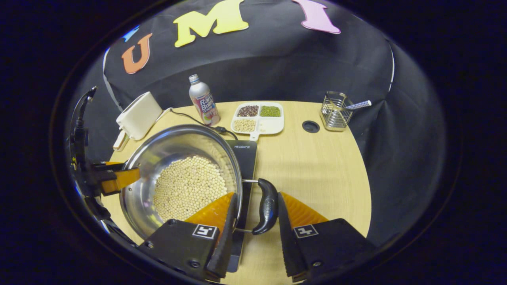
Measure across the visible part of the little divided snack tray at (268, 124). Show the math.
Real span ≈ 16.2 cm
Opposite edges: (231, 121), (283, 121)
Apparent span = 283 − 231 = 52 px
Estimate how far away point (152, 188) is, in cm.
20.0
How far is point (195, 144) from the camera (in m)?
0.227
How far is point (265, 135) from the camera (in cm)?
34.6
